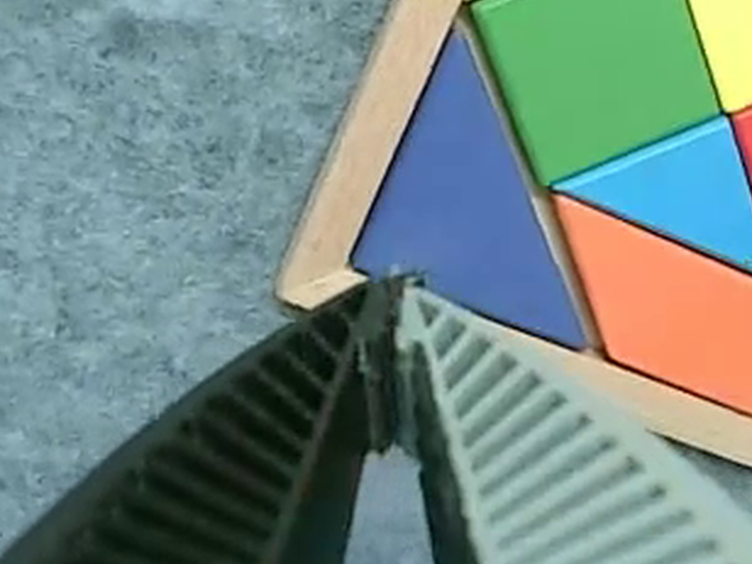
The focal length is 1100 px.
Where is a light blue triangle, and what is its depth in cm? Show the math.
Location: (684, 189)
Endpoints: (664, 233), (711, 120)
Size in the image = √((711 - 664)² + (233 - 120)²) = 122 px
Real size ≈ 2.2 cm
Distance from the camera = focal length · real size / size in the image = 1100 · 2.2 / 122 = 19.8 cm
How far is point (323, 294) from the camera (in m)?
0.202
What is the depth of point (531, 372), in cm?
11.0
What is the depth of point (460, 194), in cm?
19.9
